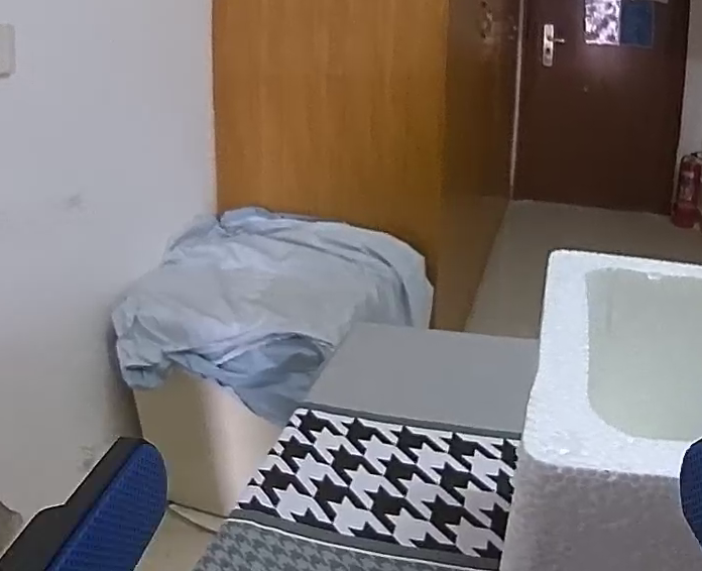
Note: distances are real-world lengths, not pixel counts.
The vector from point (157,210) to point (1,323) has a length of 50.0cm.
Point (1,323) sits 94.1cm from the camera.
Relative to the camera, point (596,76) sits at a depth of 341.2cm.
In this photo, of point (618,380) and point (44,66), the one closer to the camera is point (618,380).
Point (596,76) and point (44,66) sit about 331.6cm from each other.
From the lens, point (157,210) is about 135.2cm away.
In this photo, of point (267,37) and point (70,89), the more distant one is point (267,37).
distance from point (70,89) to point (267,37) is roughly 55.3cm
